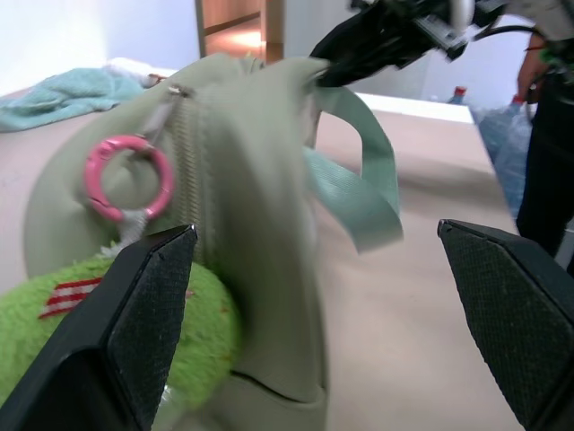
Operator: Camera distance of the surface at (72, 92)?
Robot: 53.7 cm
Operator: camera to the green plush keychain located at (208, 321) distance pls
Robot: 11.3 cm
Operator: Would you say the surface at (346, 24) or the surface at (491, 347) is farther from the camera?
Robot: The surface at (346, 24)
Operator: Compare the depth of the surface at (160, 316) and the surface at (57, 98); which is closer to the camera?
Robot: The surface at (160, 316)
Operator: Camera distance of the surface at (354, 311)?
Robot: 26.0 cm
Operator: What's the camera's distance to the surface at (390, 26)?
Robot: 25.4 cm
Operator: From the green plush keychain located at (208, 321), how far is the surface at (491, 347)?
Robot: 7.9 cm
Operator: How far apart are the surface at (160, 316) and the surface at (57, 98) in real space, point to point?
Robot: 58.2 cm
